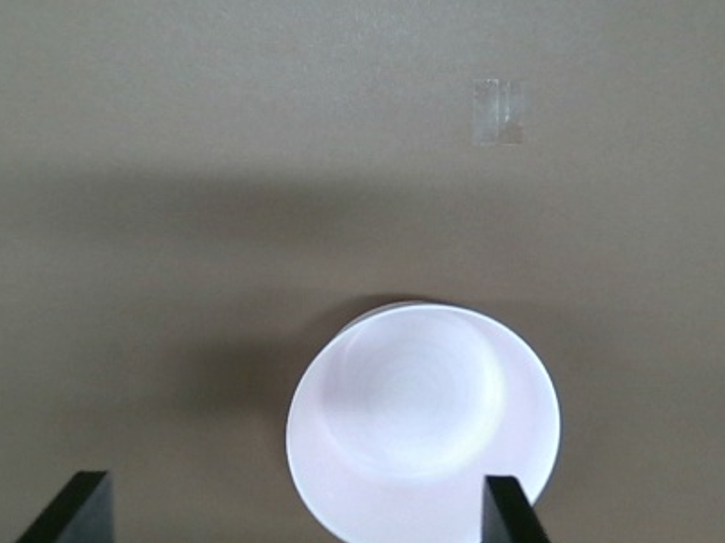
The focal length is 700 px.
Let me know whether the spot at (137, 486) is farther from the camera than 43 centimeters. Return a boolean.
False
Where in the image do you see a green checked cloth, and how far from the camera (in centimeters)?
I don't see the green checked cloth anywhere in the frame.
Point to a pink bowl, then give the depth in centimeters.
(423, 452), 35.3 centimeters
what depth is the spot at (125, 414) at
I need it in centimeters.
33.6 centimeters.
